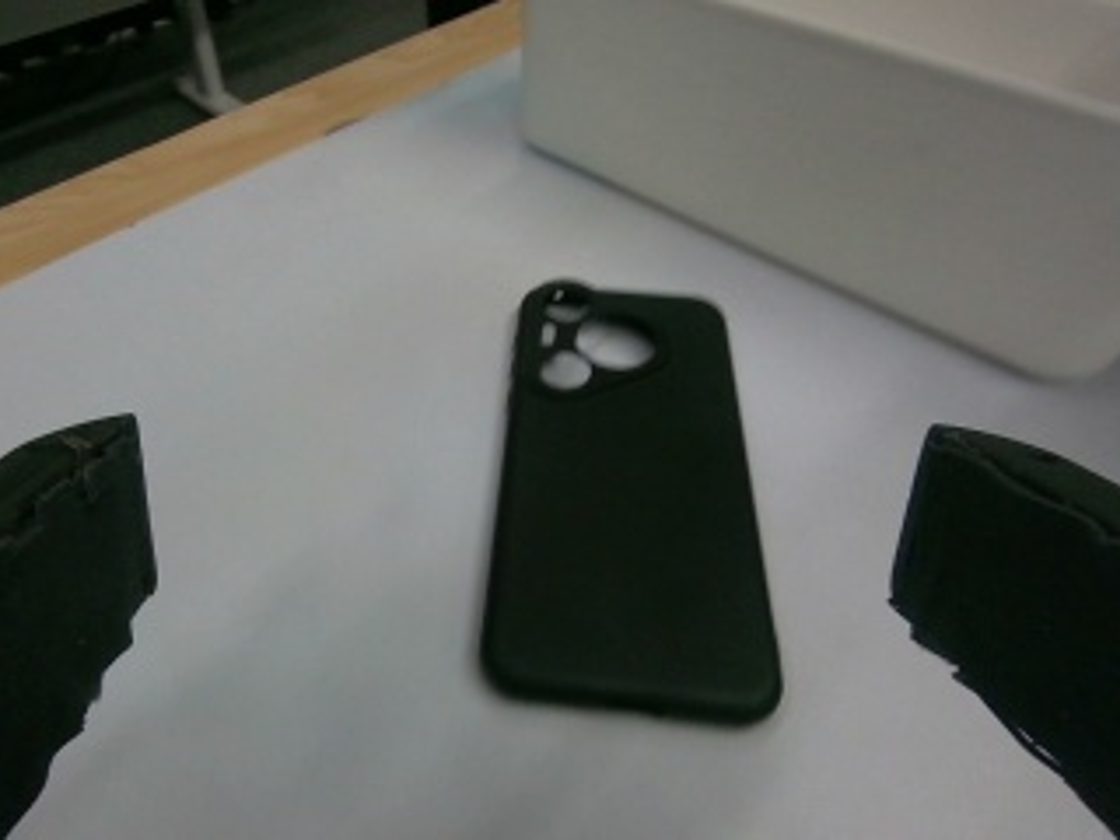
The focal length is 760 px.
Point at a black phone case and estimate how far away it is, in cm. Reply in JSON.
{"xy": [628, 603], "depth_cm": 20.6}
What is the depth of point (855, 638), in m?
0.208
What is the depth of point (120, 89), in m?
1.823
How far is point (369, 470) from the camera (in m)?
0.249
